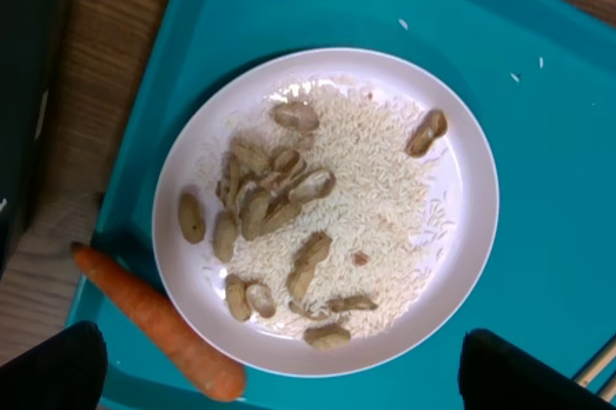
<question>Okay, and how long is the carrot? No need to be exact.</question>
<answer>12cm</answer>
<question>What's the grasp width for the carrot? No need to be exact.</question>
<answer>2cm</answer>
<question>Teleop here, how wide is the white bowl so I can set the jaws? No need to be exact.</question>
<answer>18cm</answer>
